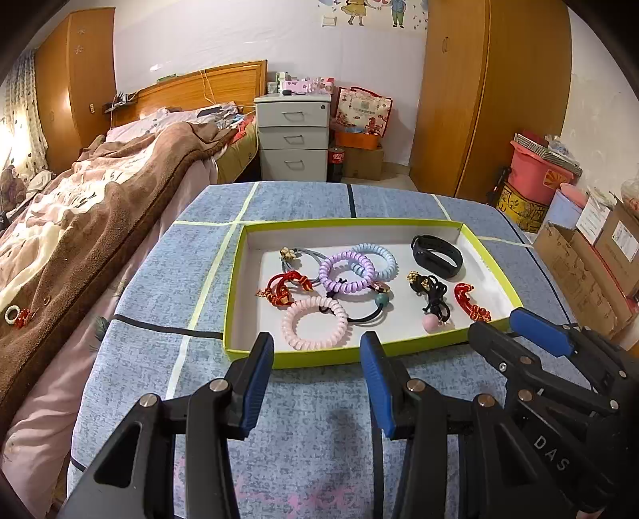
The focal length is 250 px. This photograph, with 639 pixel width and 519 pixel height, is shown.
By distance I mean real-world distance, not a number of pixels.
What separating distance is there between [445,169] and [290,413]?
1.275 meters

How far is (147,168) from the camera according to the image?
636 mm

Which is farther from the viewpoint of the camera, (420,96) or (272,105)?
(420,96)

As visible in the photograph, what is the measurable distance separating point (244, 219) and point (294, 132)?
107.8 centimetres

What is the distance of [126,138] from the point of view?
1113 mm

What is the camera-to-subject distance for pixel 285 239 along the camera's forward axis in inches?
10.68

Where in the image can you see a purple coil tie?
(346, 272)

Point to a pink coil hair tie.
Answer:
(314,322)

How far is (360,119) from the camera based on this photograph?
1.320m

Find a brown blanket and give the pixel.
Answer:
(80, 224)

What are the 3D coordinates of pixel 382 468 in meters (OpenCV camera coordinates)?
(0.046, 0.132, 0.125)

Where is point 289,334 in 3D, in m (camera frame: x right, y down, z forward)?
(-0.021, 0.048, 0.195)

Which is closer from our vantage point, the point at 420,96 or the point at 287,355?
the point at 287,355

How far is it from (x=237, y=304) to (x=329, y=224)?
0.132 metres

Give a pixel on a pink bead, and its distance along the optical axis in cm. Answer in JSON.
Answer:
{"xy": [431, 325], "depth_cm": 19.7}

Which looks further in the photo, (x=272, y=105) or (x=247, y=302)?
(x=272, y=105)

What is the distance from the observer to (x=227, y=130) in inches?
42.26

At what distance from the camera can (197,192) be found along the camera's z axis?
64.7cm

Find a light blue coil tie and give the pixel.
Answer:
(382, 260)

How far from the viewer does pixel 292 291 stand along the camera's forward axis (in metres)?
0.233

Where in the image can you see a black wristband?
(436,256)

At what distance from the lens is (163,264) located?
0.252 metres

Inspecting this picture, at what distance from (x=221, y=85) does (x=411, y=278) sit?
5.825 ft
